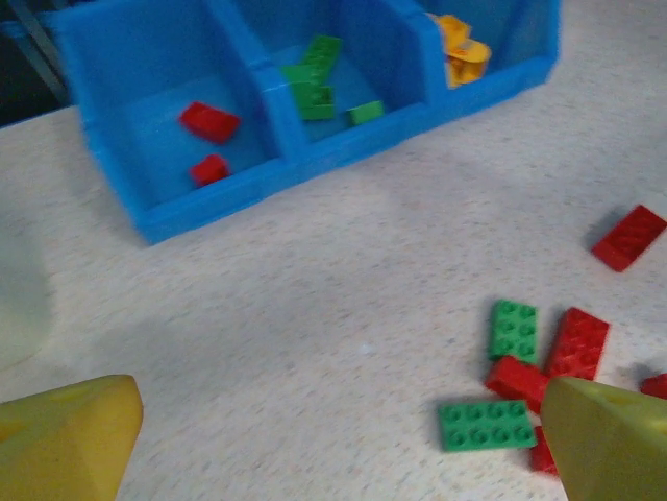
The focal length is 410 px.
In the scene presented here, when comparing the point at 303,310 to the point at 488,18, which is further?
the point at 488,18

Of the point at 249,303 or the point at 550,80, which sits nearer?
the point at 249,303

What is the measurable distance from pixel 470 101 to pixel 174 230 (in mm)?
319

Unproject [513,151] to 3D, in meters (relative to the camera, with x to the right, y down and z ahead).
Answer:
(0.195, -0.106, 0.438)

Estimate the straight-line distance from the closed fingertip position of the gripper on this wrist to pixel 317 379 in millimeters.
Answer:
246

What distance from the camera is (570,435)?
0.082 meters

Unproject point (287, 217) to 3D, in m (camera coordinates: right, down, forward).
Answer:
(-0.046, -0.032, 0.404)

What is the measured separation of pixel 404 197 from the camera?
41.2 cm

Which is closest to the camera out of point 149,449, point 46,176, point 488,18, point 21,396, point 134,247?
point 149,449

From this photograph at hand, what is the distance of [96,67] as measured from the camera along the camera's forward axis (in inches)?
16.79

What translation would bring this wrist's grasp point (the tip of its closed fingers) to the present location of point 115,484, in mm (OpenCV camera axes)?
(-48, 16, -8)

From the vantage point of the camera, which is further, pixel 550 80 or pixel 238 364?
pixel 550 80

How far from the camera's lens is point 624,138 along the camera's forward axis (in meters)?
0.444

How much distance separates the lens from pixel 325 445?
30.5cm

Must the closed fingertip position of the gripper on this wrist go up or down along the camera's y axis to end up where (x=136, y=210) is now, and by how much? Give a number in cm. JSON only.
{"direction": "up", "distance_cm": 6.7}

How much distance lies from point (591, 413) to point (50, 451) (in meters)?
0.096

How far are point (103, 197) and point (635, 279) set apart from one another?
0.523m

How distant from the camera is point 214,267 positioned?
1.244 feet

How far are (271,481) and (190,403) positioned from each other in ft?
0.288

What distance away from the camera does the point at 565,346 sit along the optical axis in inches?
12.48

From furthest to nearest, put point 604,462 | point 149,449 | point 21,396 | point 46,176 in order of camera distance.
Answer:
point 46,176
point 21,396
point 149,449
point 604,462

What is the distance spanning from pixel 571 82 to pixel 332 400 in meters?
0.465

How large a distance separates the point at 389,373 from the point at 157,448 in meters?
0.188

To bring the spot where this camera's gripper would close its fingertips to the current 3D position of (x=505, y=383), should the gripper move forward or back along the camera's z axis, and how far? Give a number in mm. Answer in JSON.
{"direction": "forward", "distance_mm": 201}

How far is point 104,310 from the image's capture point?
0.361 meters

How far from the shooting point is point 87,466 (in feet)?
0.248

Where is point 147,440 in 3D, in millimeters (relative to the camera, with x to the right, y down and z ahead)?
(-143, 147, 309)
